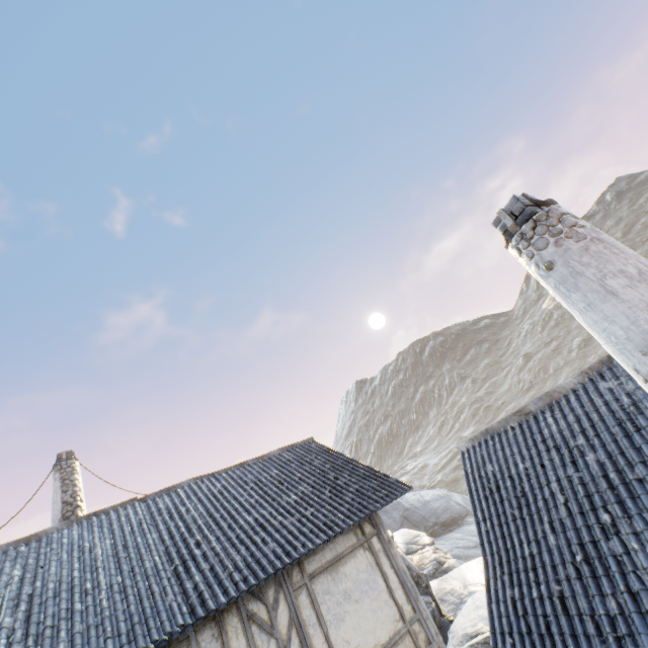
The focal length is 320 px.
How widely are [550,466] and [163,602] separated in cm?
726

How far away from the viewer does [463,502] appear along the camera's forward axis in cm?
3506

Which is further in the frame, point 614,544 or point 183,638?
point 183,638

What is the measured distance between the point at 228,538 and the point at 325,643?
2738 millimetres

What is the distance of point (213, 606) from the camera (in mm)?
5449

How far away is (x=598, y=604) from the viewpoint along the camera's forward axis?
14.5 ft

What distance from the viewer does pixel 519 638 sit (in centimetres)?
509

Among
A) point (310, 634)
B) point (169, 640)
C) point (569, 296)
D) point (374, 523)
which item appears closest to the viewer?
point (569, 296)

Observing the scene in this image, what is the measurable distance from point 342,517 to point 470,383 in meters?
79.4

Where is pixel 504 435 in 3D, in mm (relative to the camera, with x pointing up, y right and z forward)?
(-2460, 3974, 7125)

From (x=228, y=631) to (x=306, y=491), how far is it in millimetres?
3363

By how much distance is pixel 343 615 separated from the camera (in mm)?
6715

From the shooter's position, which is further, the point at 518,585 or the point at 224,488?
the point at 224,488

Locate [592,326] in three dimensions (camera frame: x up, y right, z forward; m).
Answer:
(-0.03, 2.91, 3.51)

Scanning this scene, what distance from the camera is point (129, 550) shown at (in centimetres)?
687

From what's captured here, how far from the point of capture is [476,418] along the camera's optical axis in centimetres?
5966

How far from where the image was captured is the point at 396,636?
6.85 meters

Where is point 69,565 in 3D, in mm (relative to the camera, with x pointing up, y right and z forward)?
(-4903, -5170, 6578)

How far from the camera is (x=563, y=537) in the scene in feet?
17.1

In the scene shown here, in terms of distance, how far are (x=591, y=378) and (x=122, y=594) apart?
9.36 metres

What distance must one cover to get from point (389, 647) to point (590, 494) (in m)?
5.12

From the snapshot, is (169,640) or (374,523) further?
(374,523)

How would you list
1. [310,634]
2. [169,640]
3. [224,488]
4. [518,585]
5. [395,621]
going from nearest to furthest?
1. [169,640]
2. [518,585]
3. [310,634]
4. [395,621]
5. [224,488]
